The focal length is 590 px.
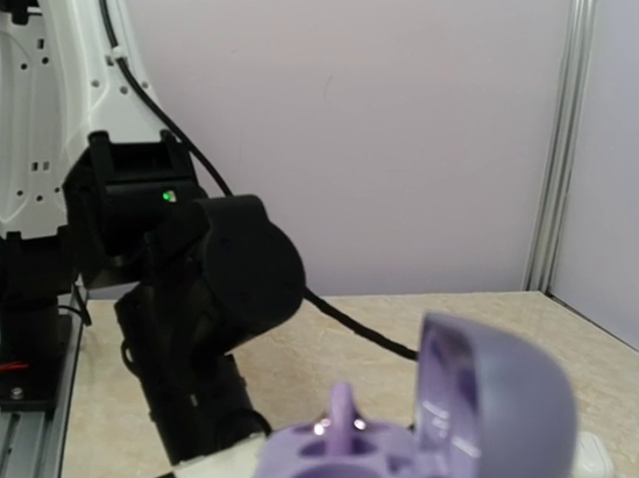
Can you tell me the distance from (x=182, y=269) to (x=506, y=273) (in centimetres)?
82.1

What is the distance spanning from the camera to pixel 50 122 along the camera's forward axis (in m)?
0.482

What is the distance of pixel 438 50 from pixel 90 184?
0.649m

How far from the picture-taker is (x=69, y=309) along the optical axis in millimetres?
642

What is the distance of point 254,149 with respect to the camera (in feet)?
2.647

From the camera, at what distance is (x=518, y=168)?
94.9cm

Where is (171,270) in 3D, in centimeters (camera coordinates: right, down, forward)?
(-7.4, 1.6, 29.3)

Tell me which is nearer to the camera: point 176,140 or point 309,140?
point 176,140

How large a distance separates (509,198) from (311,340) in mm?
455

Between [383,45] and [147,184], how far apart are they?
57.2 cm

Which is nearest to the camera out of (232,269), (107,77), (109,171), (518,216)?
(232,269)

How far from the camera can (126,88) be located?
35.7 cm

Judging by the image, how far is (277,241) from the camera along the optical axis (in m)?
0.295

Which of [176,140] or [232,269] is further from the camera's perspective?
[176,140]

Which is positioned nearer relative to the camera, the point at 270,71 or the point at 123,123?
the point at 123,123

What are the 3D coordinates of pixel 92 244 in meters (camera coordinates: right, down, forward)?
(-0.128, 0.003, 0.324)

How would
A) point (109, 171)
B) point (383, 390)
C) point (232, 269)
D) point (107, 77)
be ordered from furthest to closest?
1. point (383, 390)
2. point (107, 77)
3. point (109, 171)
4. point (232, 269)

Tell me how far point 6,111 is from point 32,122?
27mm

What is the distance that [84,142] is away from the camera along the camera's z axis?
0.333m

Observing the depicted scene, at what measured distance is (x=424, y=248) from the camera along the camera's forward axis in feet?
3.066

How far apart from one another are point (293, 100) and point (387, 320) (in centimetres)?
32.4

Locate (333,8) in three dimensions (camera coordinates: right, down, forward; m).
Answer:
(0.019, -0.315, 0.784)

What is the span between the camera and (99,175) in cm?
32.1
